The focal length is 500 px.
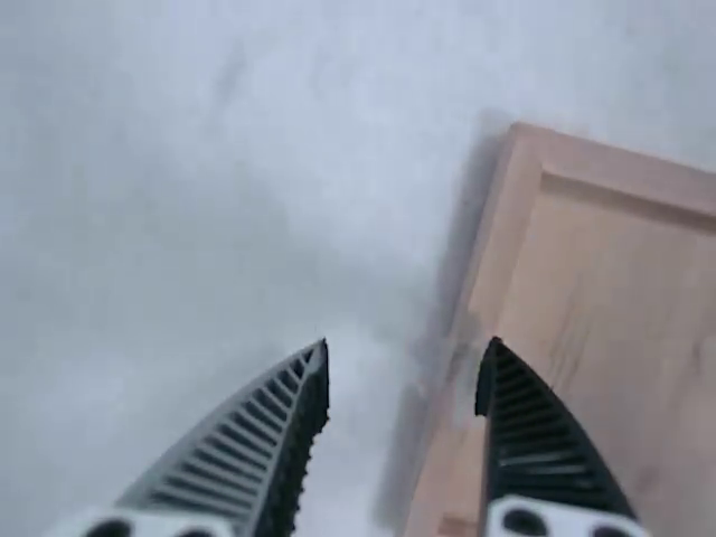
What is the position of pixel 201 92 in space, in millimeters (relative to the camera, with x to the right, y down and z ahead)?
(-38, -43, 122)

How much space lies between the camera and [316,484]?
0.142 metres

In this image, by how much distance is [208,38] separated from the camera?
120mm

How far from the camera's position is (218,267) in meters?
0.130

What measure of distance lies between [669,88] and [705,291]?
0.053 meters

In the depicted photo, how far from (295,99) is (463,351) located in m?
0.077

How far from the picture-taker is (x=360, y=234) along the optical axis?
129 mm

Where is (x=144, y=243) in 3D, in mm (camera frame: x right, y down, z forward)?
(-54, -7, 129)

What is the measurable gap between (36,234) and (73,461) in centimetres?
6.3

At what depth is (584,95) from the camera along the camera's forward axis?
0.405ft

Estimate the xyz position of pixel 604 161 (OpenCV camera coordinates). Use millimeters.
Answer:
(61, -27, 126)

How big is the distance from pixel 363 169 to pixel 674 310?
0.090 m

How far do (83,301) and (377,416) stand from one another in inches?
3.27

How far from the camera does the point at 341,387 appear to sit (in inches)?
5.37

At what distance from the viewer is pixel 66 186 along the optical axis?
0.126m

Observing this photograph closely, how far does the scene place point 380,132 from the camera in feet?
0.408

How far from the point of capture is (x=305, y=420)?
103 mm

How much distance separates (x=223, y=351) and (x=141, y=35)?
3.15 inches
